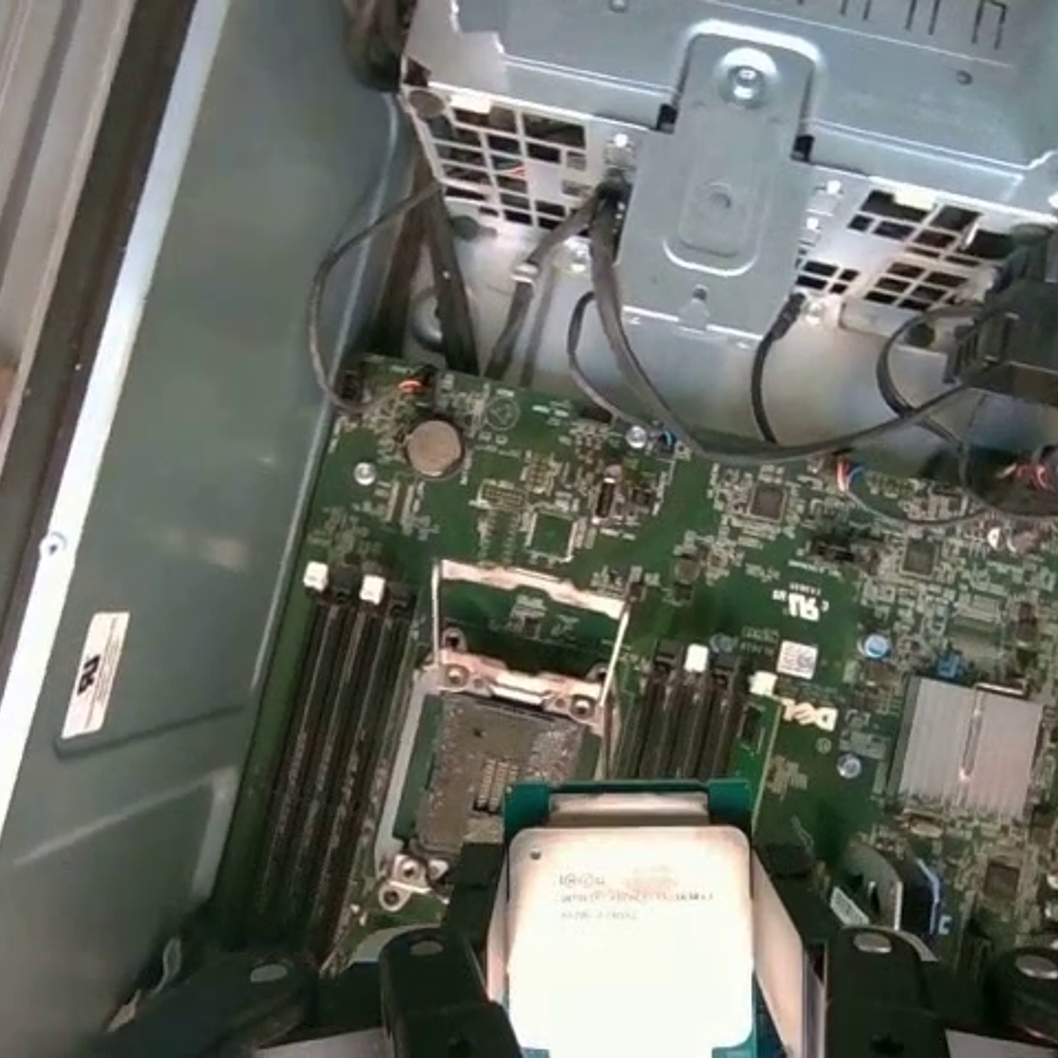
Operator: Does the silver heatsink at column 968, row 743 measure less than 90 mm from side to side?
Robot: Yes
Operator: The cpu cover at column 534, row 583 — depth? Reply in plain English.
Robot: 317 mm or so.
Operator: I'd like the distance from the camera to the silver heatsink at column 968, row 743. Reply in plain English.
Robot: It's roughly 302 mm from the lens.
